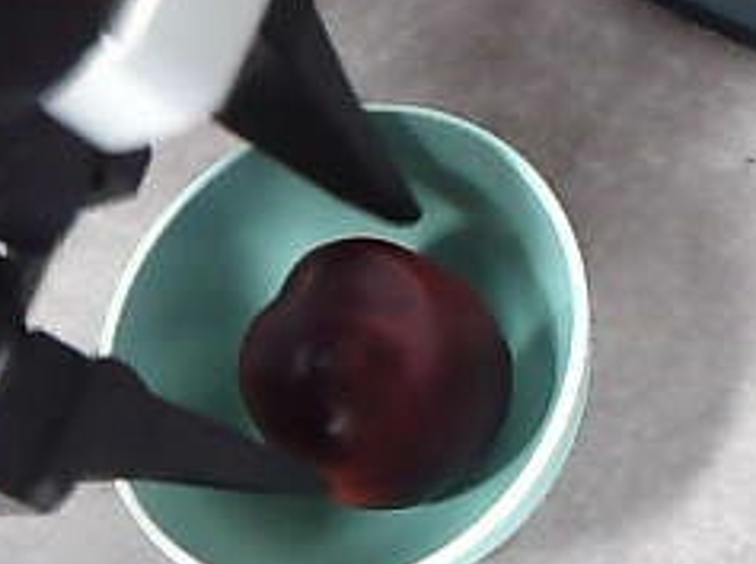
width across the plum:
62mm
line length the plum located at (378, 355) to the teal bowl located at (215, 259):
65mm
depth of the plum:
308mm
